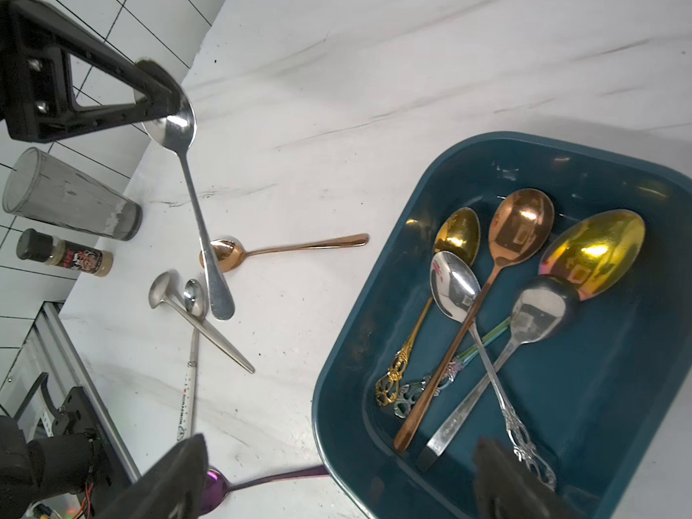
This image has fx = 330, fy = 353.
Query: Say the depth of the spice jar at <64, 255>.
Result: I'd estimate 17.9 inches.
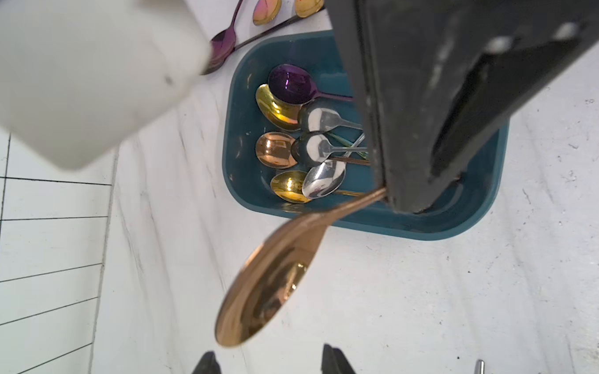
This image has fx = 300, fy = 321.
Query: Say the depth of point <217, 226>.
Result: I'd estimate 15.0 inches.
